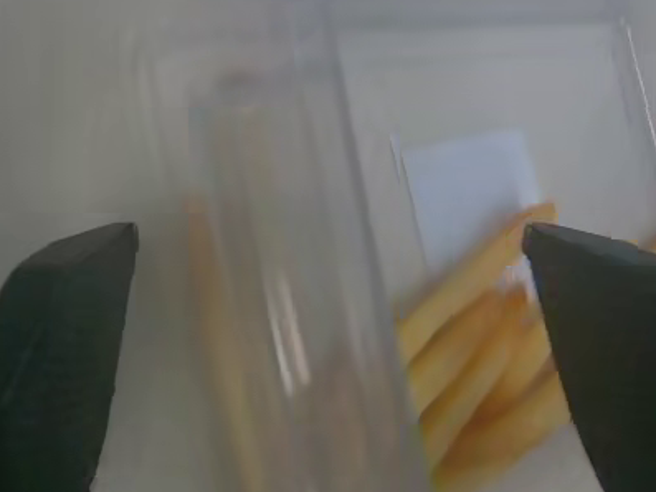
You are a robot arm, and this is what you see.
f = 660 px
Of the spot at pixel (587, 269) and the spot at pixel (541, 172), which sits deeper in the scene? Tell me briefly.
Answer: The spot at pixel (541, 172), it's more distant.
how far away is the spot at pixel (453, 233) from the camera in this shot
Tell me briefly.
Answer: Depth: 6.4 inches.
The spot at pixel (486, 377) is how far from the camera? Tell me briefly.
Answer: The camera is 5.9 inches from the spot at pixel (486, 377).
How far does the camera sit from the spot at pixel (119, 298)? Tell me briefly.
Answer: 3.6 inches.
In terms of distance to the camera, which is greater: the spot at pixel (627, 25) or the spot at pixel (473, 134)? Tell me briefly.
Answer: The spot at pixel (627, 25) is deeper.
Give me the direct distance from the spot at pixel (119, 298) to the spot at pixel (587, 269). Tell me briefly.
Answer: Approximately 2.5 inches.
